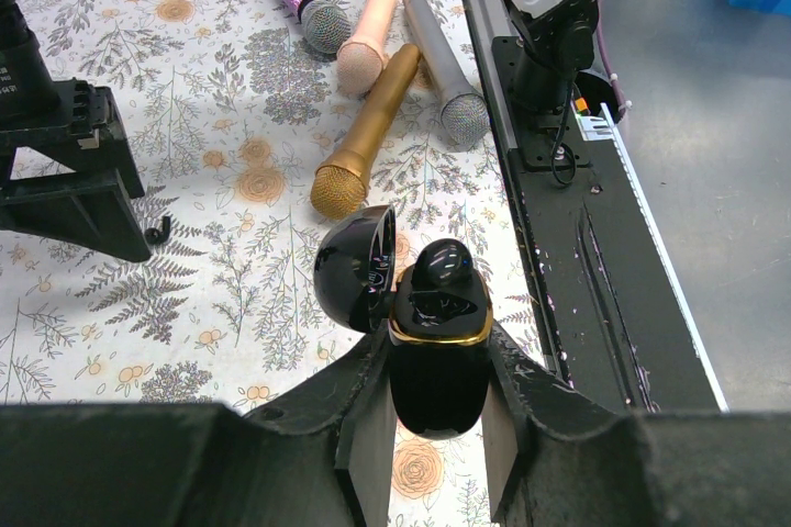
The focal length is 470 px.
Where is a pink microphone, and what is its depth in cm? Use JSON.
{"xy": [360, 55], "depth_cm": 47.8}
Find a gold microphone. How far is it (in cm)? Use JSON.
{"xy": [342, 176], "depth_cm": 40.1}
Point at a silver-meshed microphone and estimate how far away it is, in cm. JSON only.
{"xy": [465, 115], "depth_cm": 46.0}
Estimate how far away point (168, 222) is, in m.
0.41
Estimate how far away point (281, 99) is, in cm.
49.6
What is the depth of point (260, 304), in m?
0.39
